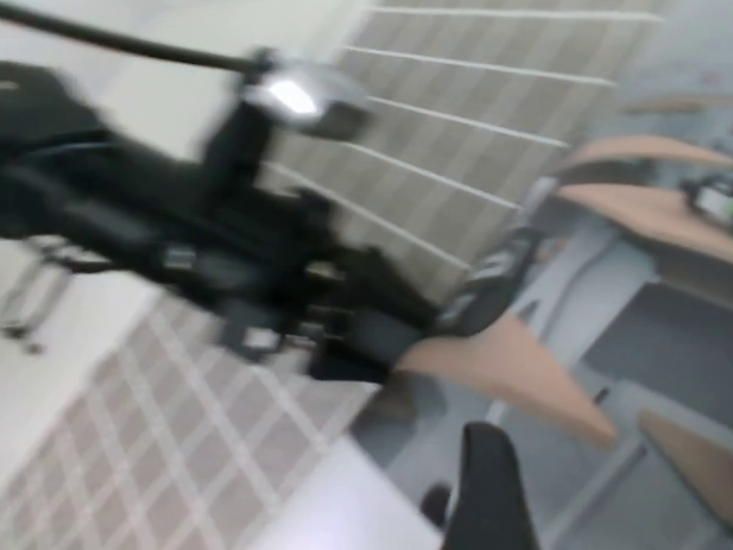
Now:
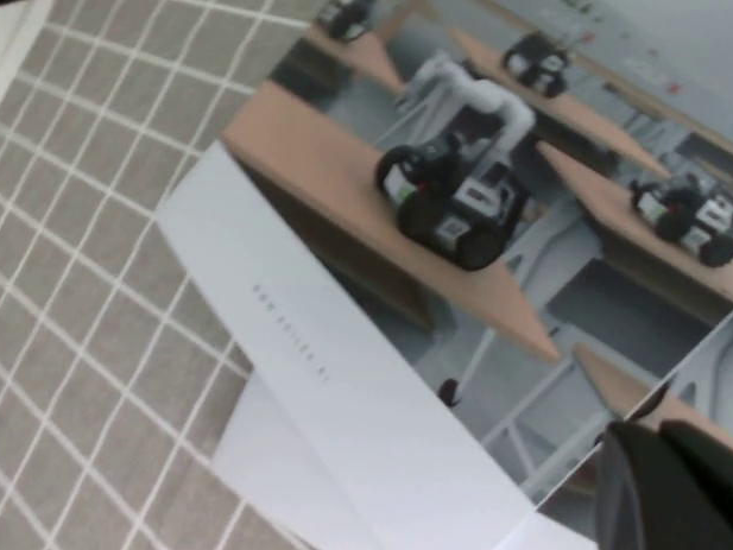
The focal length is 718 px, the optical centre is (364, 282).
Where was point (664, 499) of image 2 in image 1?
on the gripper
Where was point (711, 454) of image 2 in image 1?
on the gripper
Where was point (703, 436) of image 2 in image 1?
on the gripper
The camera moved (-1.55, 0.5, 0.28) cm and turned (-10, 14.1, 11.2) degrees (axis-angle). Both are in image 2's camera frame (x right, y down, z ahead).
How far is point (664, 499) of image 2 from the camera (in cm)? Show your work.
In image 1: it moves with the camera, so can't triangulate
Estimated depth: about 9.1 cm
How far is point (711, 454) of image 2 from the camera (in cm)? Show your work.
In image 1: it moves with the camera, so can't triangulate
Estimated depth: about 10.2 cm
